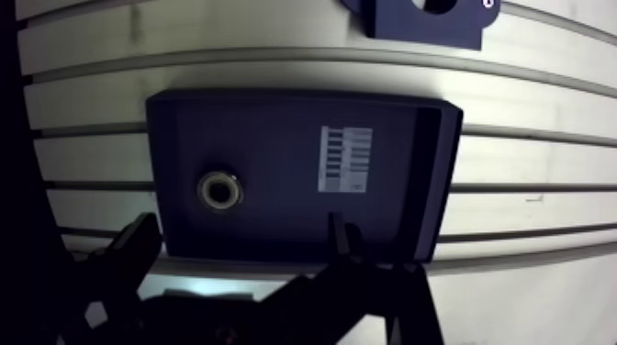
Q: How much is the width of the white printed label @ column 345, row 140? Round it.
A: Approx. 4 centimeters
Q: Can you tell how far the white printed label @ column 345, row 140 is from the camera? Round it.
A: Approx. 25 centimeters
